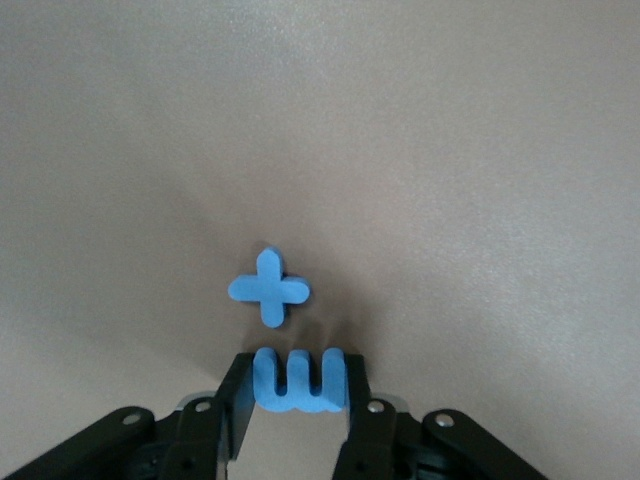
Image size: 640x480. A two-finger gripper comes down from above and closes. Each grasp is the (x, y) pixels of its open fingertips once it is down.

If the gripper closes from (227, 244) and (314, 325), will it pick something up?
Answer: Yes

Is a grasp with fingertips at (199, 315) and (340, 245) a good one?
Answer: Yes

